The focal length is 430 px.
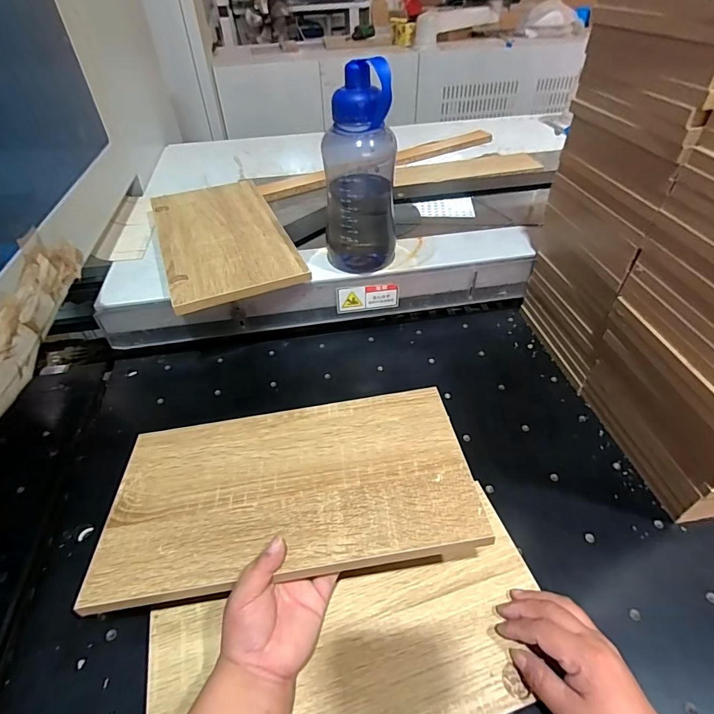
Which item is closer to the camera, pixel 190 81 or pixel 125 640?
pixel 125 640

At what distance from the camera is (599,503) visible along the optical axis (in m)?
0.495

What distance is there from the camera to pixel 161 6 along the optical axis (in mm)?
1619

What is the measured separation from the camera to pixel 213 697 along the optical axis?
0.315 meters

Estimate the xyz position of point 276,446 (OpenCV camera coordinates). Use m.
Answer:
(-0.091, 0.101, 0.485)

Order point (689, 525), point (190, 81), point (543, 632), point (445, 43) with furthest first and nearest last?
point (445, 43) → point (190, 81) → point (689, 525) → point (543, 632)

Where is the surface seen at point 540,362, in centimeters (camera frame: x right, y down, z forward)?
(28.4, 0.8, 66.4)

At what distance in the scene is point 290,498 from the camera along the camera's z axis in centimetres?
42.7

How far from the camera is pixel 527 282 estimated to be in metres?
0.713

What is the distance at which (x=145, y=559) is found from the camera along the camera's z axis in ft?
1.298

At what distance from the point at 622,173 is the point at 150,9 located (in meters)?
1.886

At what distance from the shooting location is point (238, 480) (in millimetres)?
452

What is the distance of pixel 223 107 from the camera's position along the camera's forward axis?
6.592 feet

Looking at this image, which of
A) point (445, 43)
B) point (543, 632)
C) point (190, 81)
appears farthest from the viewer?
point (445, 43)

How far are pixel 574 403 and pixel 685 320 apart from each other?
210 mm

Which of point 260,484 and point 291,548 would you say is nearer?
point 291,548

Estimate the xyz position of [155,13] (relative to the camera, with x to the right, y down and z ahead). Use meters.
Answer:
(-0.758, -1.293, 1.610)

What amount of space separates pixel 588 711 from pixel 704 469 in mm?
253

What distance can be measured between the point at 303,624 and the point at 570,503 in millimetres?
328

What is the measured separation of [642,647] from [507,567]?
13.1cm

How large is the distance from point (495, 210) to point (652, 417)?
0.479 m

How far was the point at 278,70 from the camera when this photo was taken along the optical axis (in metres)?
1.954

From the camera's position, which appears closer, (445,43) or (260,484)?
(260,484)
